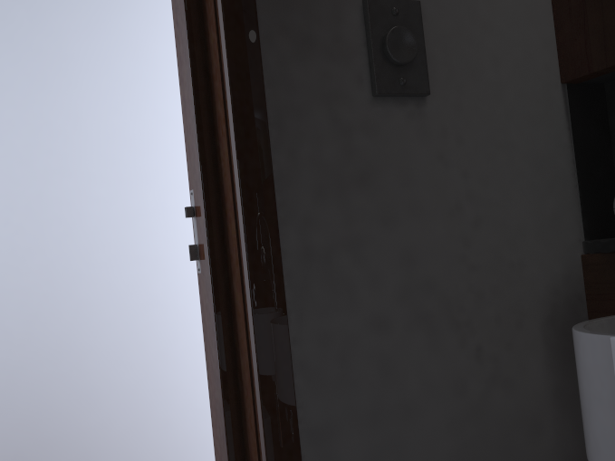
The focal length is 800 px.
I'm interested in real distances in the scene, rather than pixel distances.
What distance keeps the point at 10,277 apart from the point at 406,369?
1.66 meters

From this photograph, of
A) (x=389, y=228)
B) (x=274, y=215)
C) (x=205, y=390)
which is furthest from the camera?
(x=205, y=390)

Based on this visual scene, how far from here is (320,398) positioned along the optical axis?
124 centimetres

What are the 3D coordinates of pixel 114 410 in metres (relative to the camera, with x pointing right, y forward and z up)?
(-0.65, 2.65, -0.60)

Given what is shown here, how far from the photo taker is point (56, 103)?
8.71 feet

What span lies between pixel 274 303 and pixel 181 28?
1.55 feet

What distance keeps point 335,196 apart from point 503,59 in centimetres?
44

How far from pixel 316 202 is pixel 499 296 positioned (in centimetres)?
39

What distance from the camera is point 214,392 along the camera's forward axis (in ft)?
4.19

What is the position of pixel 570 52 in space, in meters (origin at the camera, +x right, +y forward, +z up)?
(0.48, 1.50, 0.32)

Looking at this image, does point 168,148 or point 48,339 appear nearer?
point 48,339

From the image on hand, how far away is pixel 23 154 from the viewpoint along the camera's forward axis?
2592 mm

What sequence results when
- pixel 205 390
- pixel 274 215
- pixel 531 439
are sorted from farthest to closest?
pixel 205 390, pixel 531 439, pixel 274 215

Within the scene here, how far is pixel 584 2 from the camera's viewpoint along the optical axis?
146cm

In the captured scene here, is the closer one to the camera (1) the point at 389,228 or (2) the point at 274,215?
(2) the point at 274,215

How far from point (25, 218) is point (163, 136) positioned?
558 millimetres

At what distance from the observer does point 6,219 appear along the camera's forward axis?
255 centimetres

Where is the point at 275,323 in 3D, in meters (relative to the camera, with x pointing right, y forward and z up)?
(-0.05, 1.22, -0.14)

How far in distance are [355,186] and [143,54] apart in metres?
1.73

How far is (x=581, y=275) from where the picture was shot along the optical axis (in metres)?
1.50

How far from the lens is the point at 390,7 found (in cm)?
135

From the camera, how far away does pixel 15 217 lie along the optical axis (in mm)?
2564
